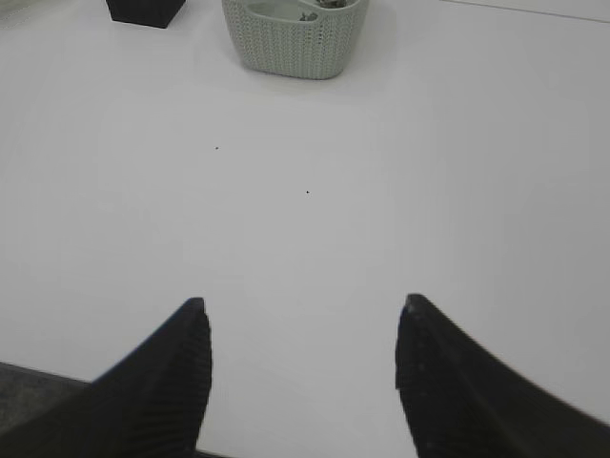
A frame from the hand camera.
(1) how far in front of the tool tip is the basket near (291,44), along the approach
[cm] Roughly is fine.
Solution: 41 cm.
